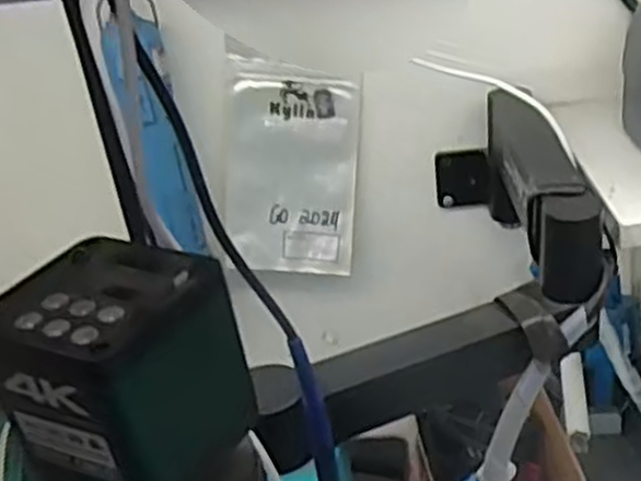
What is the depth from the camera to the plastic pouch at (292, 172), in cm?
57.1
